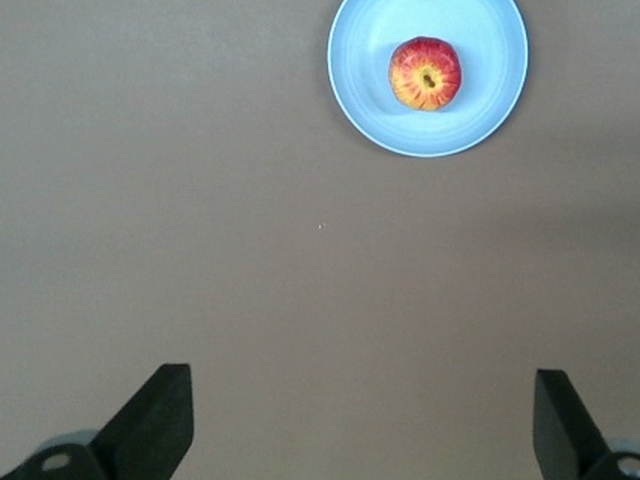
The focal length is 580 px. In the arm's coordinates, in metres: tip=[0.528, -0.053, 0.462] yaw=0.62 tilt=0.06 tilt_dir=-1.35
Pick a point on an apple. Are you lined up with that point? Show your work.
Apple: at (426, 74)
Spot straight below the gripper: (401, 178)
Error right in the image ≈ 0.026 m
Error up in the image ≈ 0.108 m
Image right, in the arm's axes = (cos(yaw), sin(yaw)) = (cos(0.62), sin(0.62)) = (0.814, 0.581)
Image up, in the arm's axes = (-sin(yaw), cos(yaw)) = (-0.581, 0.814)
Move = error right × image right + error up × image up = 0.026 × (0.814, 0.581) + 0.108 × (-0.581, 0.814) = (-0.042, 0.103) m
New position = tip + move = (0.528, -0.053) + (-0.042, 0.103) = (0.486, 0.050) m
Distance to move = √((-0.042)² + 0.103²) = 0.111 m
Lined up (within 0.02 m)? 0.111 ≥ 0.02, so no
